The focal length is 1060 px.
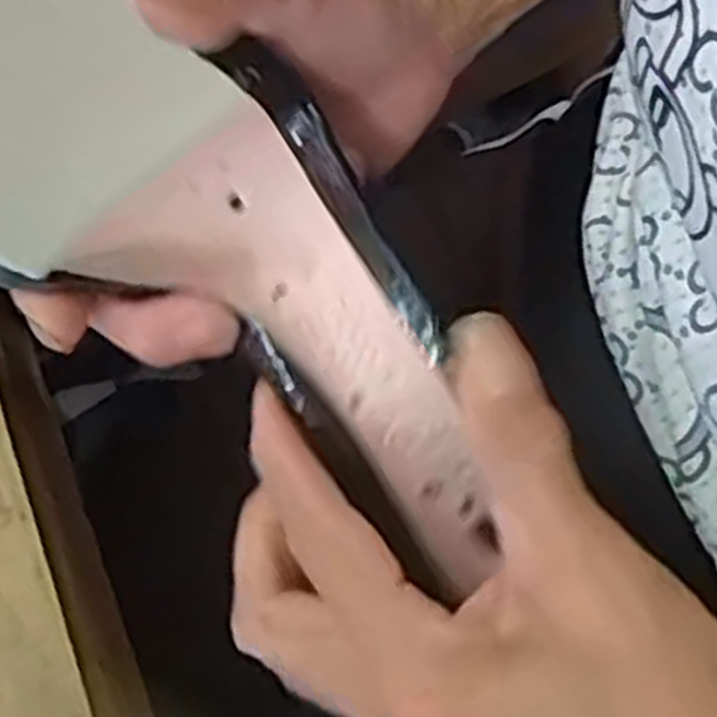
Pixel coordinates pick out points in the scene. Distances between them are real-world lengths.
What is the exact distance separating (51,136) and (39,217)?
23 millimetres

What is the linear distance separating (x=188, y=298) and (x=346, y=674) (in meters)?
0.097

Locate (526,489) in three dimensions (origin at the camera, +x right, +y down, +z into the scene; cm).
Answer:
(3.7, 2.8, 24.4)

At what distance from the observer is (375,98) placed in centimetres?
29.2

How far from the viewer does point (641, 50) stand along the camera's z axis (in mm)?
233

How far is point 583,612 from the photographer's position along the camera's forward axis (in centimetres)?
23.4

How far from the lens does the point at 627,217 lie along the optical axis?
29.7 cm

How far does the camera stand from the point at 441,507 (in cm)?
29.6

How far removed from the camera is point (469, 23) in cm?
30.8

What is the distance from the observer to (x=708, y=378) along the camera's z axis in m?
0.251

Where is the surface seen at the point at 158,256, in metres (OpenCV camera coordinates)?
(-0.052, -0.027, 0.272)

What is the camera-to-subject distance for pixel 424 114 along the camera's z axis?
0.305 meters

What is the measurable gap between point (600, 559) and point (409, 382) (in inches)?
2.72

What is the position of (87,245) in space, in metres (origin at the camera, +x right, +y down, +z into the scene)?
(-0.069, -0.029, 0.266)

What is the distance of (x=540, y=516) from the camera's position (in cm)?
24.2
